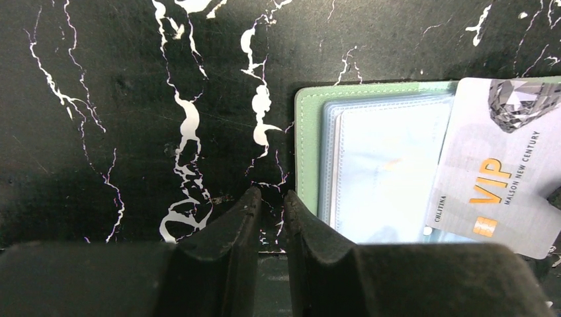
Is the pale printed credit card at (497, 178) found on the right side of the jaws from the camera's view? yes
